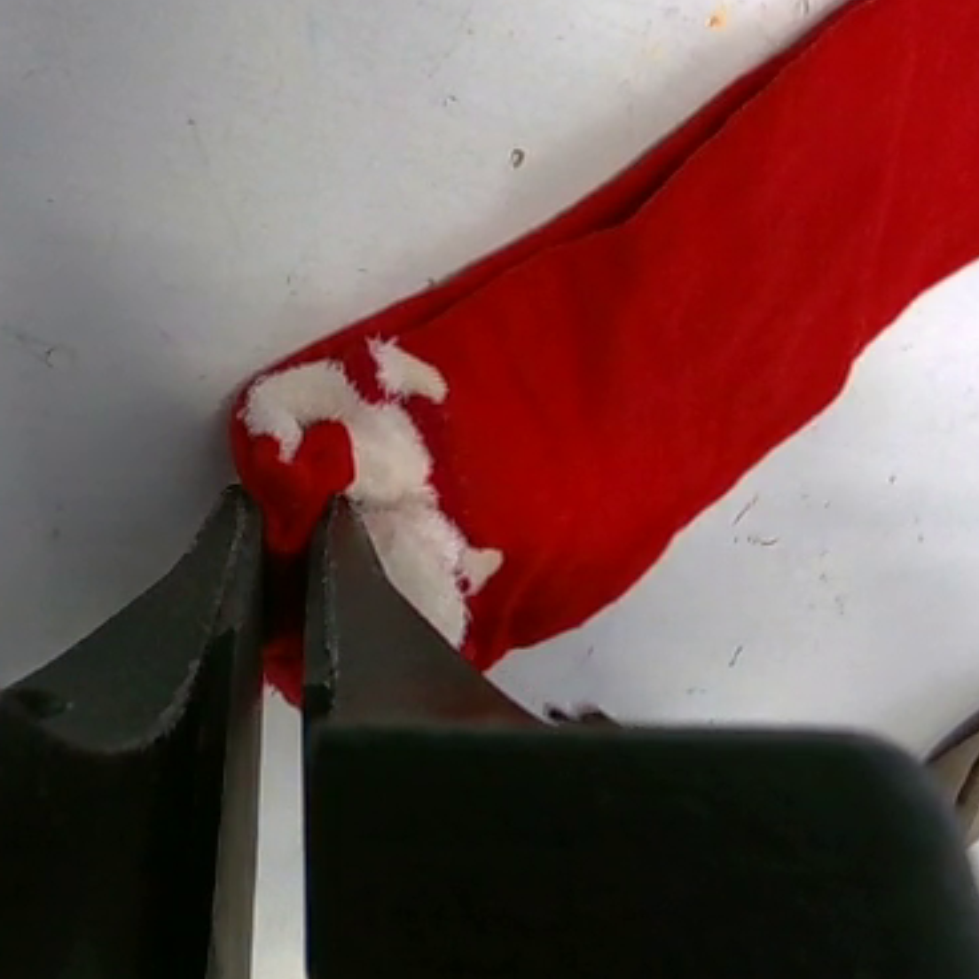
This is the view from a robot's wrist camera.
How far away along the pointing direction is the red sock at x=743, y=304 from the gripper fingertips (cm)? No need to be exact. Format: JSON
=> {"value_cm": 5}
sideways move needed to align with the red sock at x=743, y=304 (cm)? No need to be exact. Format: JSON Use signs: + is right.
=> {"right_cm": 8}
